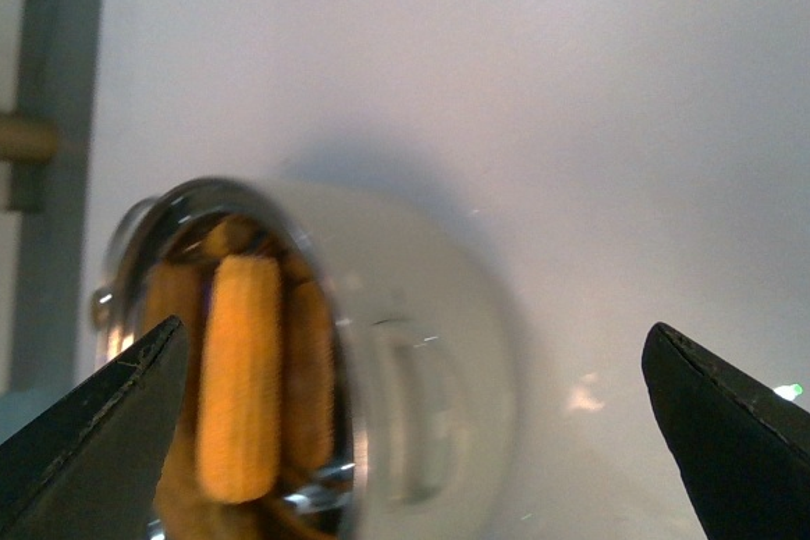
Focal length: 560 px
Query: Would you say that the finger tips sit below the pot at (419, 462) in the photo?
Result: no
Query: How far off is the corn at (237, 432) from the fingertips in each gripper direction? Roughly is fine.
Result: left 8 centimetres / down 20 centimetres / forward 14 centimetres
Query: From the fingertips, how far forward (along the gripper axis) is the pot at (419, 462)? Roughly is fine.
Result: around 7 centimetres
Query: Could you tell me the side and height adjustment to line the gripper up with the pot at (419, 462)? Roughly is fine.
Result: right 1 centimetre / down 13 centimetres
